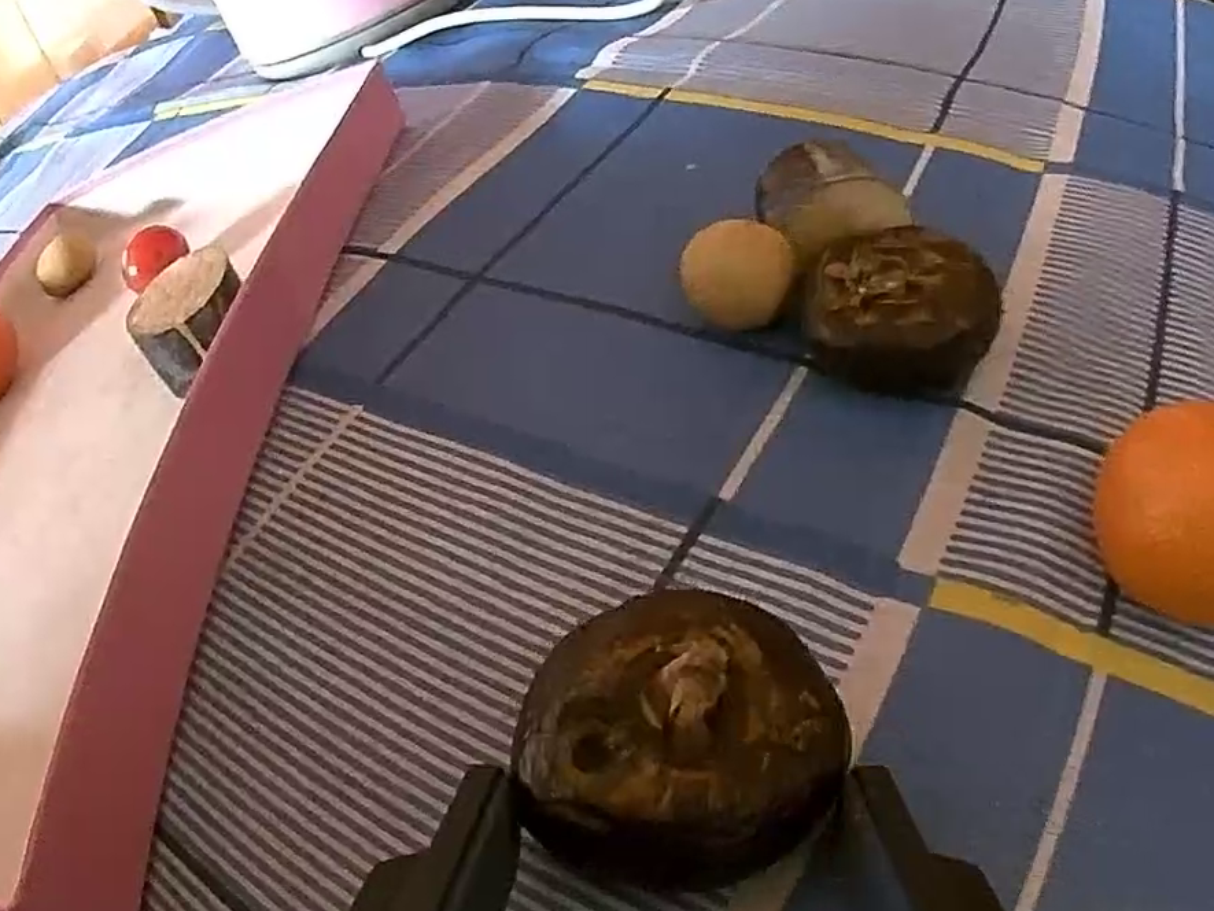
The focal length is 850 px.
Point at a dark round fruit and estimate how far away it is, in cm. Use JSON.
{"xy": [901, 305], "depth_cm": 16.1}
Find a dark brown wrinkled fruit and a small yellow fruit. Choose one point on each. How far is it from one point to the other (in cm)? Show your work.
Dark brown wrinkled fruit: at (681, 751), depth ≈ 10.6 cm
Small yellow fruit: at (734, 268), depth ≈ 17.6 cm
Difference across the image ≈ 8.9 cm
Depth difference = 17.6 - 10.6 = 7.0 cm
Distance = √(difference across the image² + depth difference²) = √(8.9² + 7.0²) = 11.3 cm
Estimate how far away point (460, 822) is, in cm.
9.9
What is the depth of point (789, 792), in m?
0.107
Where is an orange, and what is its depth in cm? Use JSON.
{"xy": [1199, 497], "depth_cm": 11.6}
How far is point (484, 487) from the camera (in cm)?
17.4
